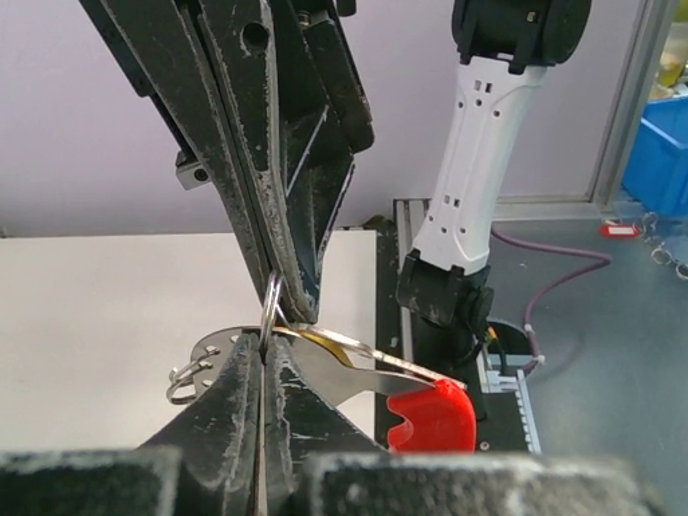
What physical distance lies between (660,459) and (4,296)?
85.7cm

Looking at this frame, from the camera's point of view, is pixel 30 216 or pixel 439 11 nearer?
pixel 439 11

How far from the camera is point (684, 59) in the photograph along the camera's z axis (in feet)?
3.657

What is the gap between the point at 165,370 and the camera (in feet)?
2.272

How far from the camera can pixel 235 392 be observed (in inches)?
3.97

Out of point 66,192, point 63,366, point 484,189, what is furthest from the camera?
point 66,192

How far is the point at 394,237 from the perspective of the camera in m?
0.879

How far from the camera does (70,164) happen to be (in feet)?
2.969

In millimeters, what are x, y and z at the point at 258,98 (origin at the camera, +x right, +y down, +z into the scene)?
(-24, -44, 159)

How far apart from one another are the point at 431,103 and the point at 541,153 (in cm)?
17.9

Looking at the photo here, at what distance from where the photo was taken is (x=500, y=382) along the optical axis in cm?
65.9

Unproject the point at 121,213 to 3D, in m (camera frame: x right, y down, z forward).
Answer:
(-0.387, -0.077, 0.964)

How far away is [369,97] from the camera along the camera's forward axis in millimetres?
830

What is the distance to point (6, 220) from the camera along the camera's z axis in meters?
0.980

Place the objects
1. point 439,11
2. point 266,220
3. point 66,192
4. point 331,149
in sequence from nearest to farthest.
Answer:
point 266,220
point 331,149
point 439,11
point 66,192

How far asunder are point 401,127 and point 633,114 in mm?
303

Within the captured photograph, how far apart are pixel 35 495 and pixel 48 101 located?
94.8 centimetres

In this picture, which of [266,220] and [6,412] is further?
[6,412]

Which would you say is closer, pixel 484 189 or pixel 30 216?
pixel 484 189

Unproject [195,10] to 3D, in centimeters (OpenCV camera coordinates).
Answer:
(-4.2, -6.9, 15.9)

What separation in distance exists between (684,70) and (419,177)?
0.603 meters

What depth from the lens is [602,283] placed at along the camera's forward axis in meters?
0.777

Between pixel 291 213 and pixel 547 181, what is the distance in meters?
0.815
